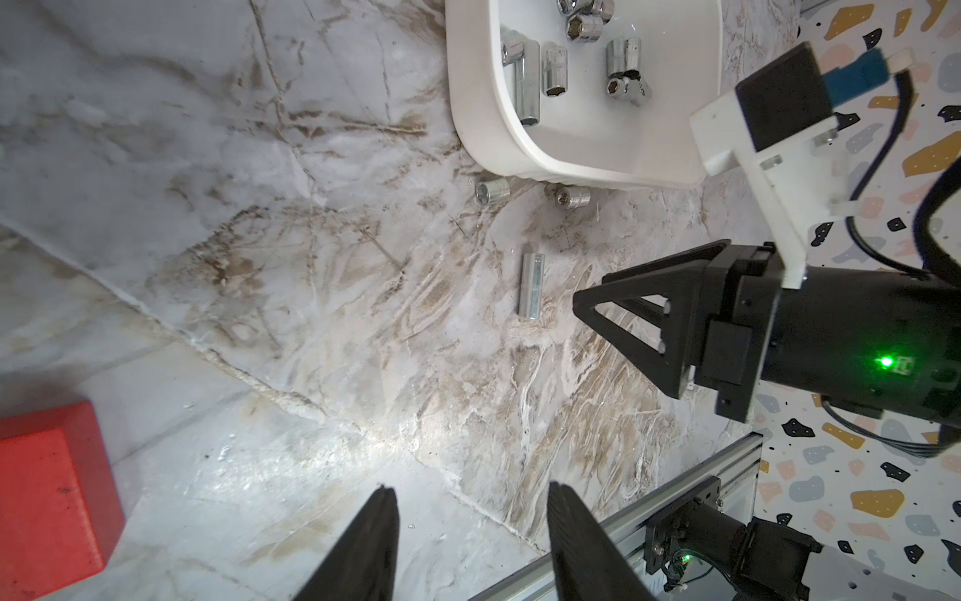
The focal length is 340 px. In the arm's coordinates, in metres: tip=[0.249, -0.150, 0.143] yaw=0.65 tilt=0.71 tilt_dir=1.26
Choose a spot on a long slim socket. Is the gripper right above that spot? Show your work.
Long slim socket: at (528, 65)
Where the gripper would land: (348, 386)
Offset right in the image ≈ 0.123 m
Offset up in the image ≈ 0.199 m
Image right, in the arm's axes = (cos(yaw), sin(yaw)) = (cos(0.65), sin(0.65)) = (0.796, 0.605)
Image up, in the arm's axes = (-sin(yaw), cos(yaw)) = (-0.605, 0.796)
Move = offset right × image right + offset up × image up = 0.123 × (0.796, 0.605) + 0.199 × (-0.605, 0.796) = (-0.022, 0.233) m
Target = tip + move = (0.249, -0.150) + (-0.022, 0.233) = (0.227, 0.083) m
Distance to move = √((-0.022)² + 0.233²) = 0.234 m
Lined up (within 0.02 m)? 0.234 ≥ 0.02, so no
